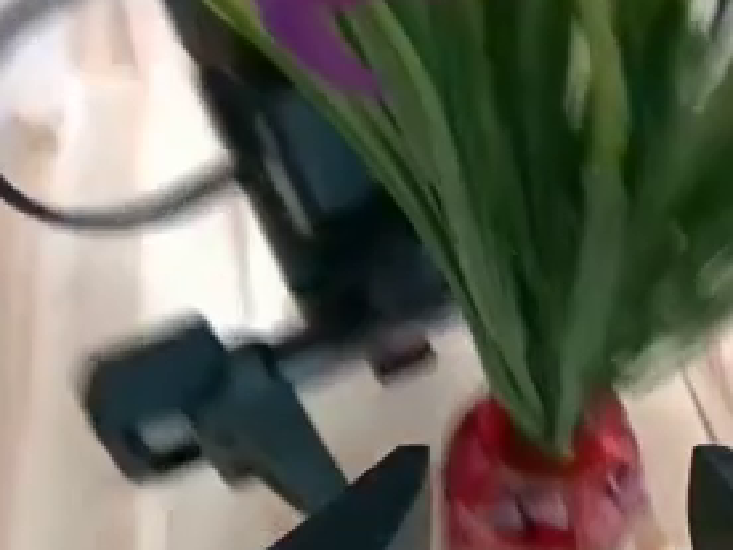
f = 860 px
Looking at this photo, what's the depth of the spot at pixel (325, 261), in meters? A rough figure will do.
0.25
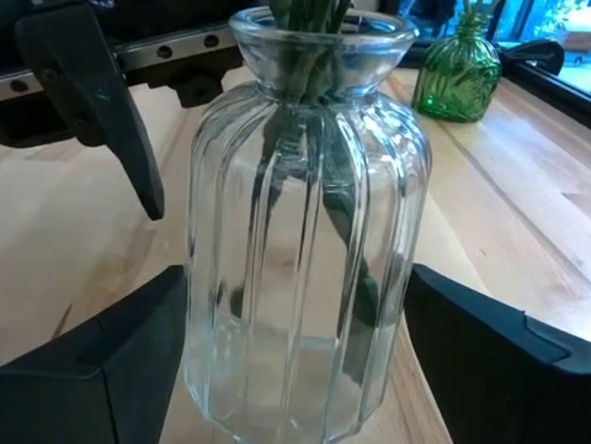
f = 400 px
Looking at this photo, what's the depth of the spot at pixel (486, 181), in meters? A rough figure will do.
0.27
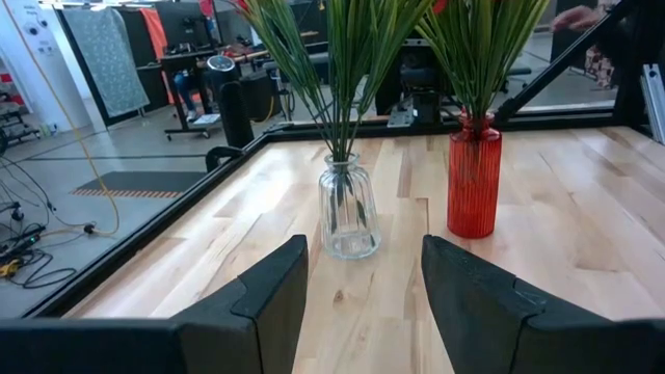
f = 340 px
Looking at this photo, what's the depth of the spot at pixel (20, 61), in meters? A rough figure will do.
4.56
